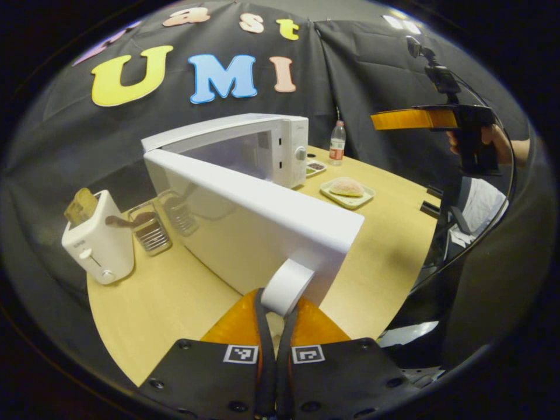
> Work out how far the point at (364, 108) is from the camera's viewpoint. Answer in millimetres. Number only.
972
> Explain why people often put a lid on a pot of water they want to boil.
A lid traps heat and steam, so the water boils sooner and uses less energy.
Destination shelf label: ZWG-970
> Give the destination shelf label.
ZWG-970
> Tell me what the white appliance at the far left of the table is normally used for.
It is a toaster, normally used for browning slices of bread.
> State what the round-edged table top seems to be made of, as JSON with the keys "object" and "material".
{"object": "table top", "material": "wood or wood laminate"}
> Does the door handle at (286, 286) appear deeper in the image than the point at (369, 289)? Return a boolean.
false
> So how far away from us is the plate at (349, 200) in this picture, in millimetres? Number only.
578
> Distance of the point at (336, 243) from the lens, in millimetres? Number only.
91
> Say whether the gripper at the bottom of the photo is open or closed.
The gripper looks closed or nearly closed, with its fingers around the white handle.
